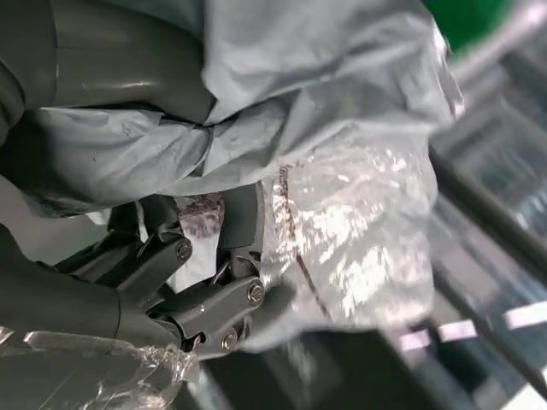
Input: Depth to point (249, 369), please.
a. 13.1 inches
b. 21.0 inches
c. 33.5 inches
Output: a
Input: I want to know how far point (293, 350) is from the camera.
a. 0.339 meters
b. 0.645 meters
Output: a
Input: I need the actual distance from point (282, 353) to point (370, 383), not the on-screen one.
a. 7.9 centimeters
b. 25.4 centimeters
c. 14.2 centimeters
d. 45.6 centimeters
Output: a
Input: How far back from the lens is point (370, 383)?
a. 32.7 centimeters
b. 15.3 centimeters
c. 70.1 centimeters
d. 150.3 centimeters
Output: a
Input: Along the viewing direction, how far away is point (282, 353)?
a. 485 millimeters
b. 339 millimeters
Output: b
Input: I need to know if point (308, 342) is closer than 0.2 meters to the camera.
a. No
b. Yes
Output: a
